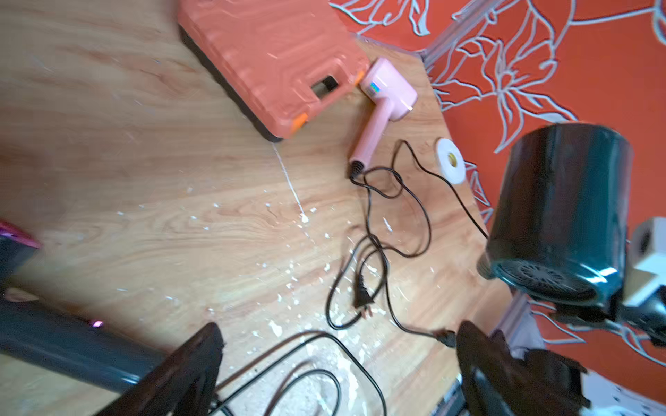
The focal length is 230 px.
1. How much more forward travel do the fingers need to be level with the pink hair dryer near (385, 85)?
41.2 centimetres.
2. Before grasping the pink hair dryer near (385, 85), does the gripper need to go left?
No.
